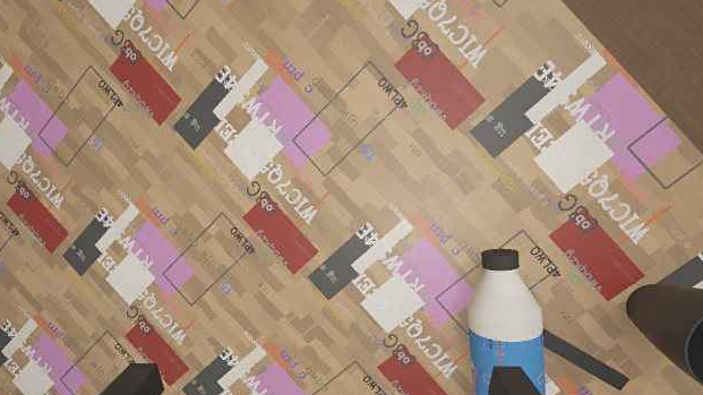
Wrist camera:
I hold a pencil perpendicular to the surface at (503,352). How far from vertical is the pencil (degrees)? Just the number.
19

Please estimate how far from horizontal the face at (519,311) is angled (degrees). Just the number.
30

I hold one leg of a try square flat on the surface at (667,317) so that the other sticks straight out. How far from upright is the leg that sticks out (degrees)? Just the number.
83

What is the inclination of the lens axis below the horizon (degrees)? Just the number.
81

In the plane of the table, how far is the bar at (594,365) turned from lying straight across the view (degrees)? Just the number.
29

